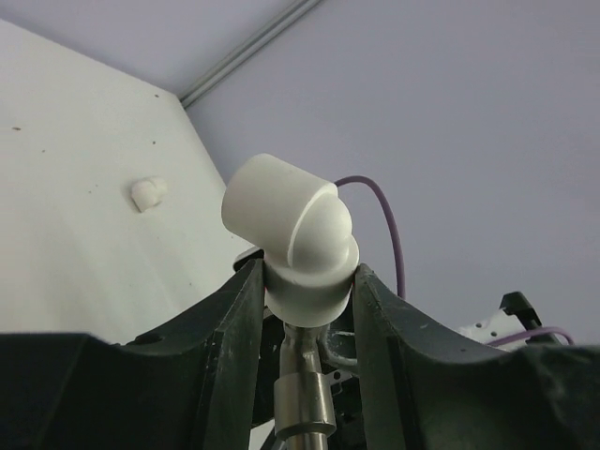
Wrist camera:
1. For this image, determine the depth of the small white fitting at column 151, row 192. Measure in inches.
21.5 in
2. Tell me the distance from the viewpoint to the white elbow fitting at column 291, row 239. Measure in inches.
4.8 in
3. Which object has the greater depth, pixel column 376, row 183 or pixel column 92, row 214?
pixel column 376, row 183
4. What is the depth value of pixel column 333, row 248 in inches?
5.0 in
5. Does the camera see pixel column 510, row 437 from a shorter distance than pixel column 150, row 74?
yes
6. Which of pixel column 313, row 213 and pixel column 375, row 251 is at the greater distance from the camera?
pixel column 375, row 251
